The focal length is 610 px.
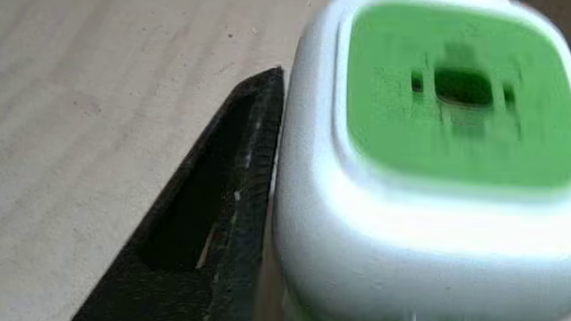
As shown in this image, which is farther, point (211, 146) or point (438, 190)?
point (211, 146)

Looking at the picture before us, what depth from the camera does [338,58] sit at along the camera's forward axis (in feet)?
0.28

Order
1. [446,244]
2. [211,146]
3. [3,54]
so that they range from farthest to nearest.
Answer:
[3,54] → [211,146] → [446,244]

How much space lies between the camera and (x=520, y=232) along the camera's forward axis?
0.237 ft

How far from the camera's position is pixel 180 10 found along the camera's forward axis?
0.20 meters

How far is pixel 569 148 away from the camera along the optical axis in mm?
76

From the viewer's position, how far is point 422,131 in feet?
0.25

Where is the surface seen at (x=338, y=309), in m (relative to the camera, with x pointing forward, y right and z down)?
(0.079, 0.007, 0.019)

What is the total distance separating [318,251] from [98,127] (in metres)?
0.11

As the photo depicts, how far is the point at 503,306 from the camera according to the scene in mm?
74

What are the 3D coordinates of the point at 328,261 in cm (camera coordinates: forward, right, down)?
(7.7, 0.6, 1.3)

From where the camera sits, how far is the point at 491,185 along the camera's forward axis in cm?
7.4

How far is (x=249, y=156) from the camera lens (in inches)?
3.69

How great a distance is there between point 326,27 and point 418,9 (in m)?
0.01

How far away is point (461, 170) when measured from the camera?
7.5 centimetres

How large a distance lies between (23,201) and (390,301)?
11.2cm

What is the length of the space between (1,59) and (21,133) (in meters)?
0.03

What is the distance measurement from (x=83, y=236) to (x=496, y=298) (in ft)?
0.36

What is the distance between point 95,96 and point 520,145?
132 millimetres

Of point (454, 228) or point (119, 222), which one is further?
point (119, 222)

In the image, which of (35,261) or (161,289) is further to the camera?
(35,261)

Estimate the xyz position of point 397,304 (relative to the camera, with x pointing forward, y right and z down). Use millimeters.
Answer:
(76, 14, 18)

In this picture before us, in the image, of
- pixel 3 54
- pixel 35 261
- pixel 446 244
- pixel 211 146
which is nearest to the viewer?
pixel 446 244
